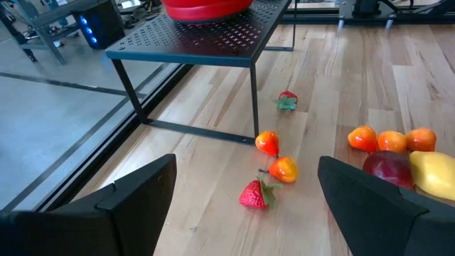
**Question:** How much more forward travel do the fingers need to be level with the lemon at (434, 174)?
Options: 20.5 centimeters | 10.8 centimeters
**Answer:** 10.8 centimeters

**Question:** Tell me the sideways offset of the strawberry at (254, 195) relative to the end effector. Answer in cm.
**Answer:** 1.7 centimeters right

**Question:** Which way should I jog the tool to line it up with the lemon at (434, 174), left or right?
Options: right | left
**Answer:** right

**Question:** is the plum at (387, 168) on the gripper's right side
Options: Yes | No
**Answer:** Yes

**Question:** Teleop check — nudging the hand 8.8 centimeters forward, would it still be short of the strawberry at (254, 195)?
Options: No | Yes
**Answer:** Yes

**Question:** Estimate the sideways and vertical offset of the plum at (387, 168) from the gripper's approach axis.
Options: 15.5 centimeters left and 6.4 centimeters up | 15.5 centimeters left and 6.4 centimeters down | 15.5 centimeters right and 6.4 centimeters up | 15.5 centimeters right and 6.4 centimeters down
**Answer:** 15.5 centimeters right and 6.4 centimeters down

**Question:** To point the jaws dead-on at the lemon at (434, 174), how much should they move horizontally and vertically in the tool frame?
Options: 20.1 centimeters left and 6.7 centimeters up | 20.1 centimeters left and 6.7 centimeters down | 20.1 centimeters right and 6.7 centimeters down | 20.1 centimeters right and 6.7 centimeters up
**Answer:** 20.1 centimeters right and 6.7 centimeters down

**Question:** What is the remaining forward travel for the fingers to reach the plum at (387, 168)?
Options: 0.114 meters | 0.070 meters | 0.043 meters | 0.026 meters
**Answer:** 0.114 meters

